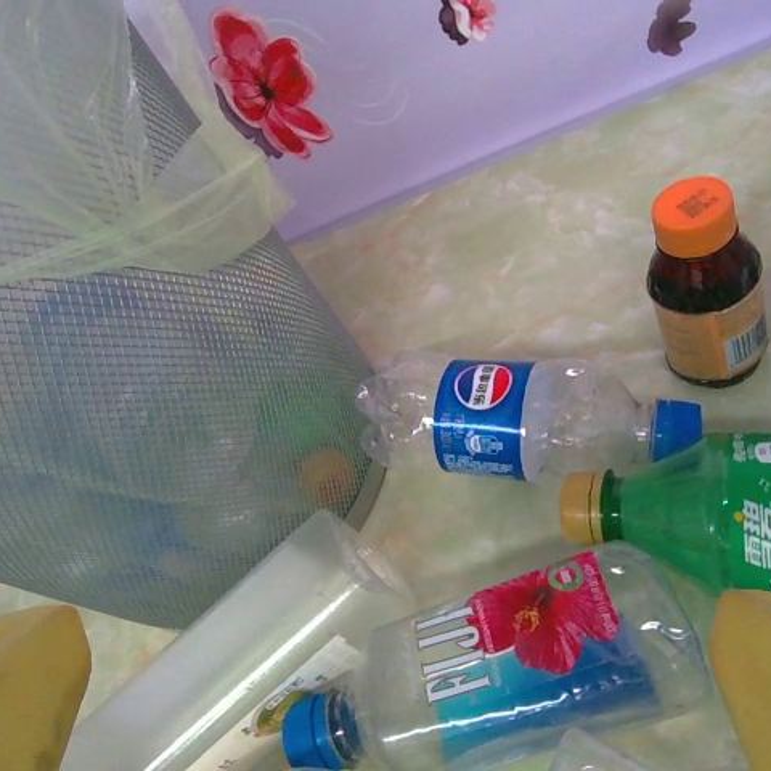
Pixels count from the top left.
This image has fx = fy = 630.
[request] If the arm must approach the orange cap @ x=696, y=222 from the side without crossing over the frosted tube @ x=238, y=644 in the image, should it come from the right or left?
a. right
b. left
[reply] a
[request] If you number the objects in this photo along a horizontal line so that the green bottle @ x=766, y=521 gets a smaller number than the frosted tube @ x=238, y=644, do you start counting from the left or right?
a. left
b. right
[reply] b
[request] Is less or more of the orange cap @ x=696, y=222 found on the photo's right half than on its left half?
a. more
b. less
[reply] a
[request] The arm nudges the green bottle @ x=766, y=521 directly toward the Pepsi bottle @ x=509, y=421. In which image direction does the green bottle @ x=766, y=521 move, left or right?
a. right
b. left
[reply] b
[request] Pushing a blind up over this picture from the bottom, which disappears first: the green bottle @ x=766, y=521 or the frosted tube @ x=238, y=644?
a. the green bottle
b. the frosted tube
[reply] b
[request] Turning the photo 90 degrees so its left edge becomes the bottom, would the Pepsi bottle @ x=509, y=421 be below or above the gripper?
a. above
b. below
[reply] a
